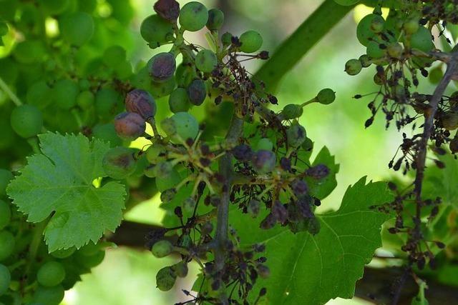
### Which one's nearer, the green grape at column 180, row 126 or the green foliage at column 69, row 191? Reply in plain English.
Should be the green grape.

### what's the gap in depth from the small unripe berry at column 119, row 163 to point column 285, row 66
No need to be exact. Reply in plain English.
Something like 14 cm.

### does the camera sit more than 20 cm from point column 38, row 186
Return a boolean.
true

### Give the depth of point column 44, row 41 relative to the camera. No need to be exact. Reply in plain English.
Depth: 58 cm.

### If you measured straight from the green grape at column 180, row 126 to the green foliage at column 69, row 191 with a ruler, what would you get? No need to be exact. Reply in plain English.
Roughly 9 cm.

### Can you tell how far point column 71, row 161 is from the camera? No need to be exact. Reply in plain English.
It's roughly 46 cm from the lens.

